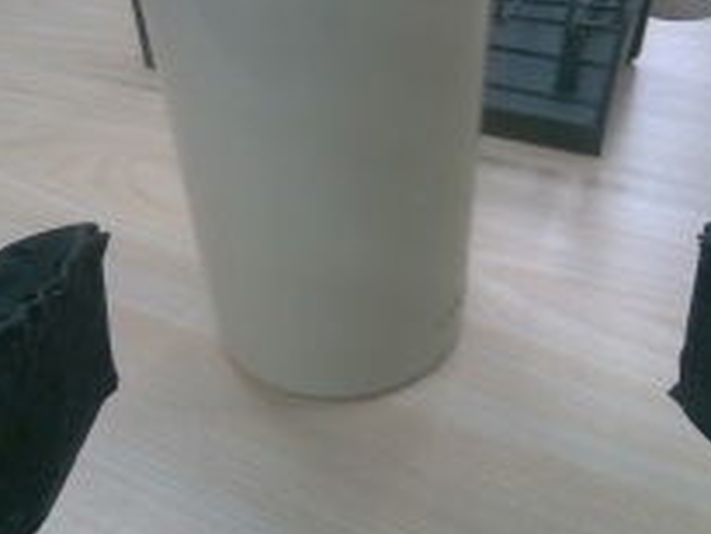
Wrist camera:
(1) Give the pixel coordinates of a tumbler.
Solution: <331, 91>
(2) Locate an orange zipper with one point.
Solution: not in this picture
